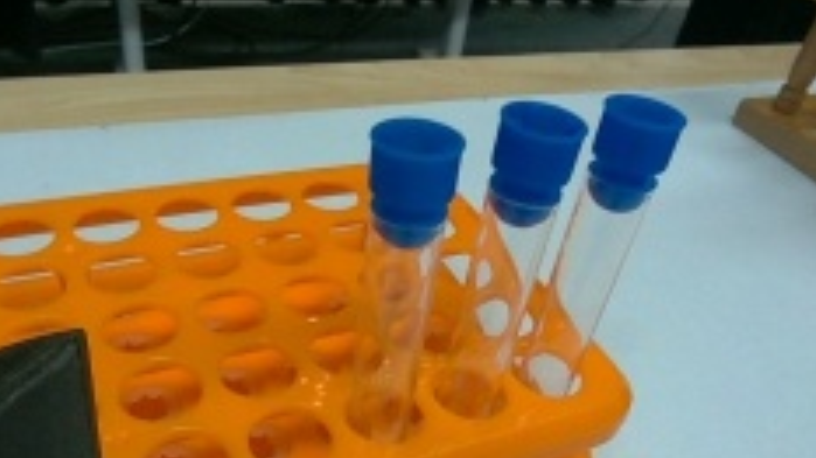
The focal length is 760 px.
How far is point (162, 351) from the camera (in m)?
0.179
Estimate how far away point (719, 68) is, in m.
0.567
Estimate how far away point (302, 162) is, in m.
0.345
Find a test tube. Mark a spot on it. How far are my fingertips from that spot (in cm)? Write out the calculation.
Where the fingertips would meet: pixel (464, 383), depth ≈ 11.4 cm
Test tube: pixel (639, 131), depth ≈ 14.4 cm
Forward = object depth − fingertip depth = 14.4 − 11.4 = 3.0 cm
Right of the fingertips ≈ 3.6 cm
Down from the fingertips ≈ -4.6 cm
Distance = √(forward² + right² + down²) = √(3.0² + 3.6² + (-4.6)²) = 6.6 cm
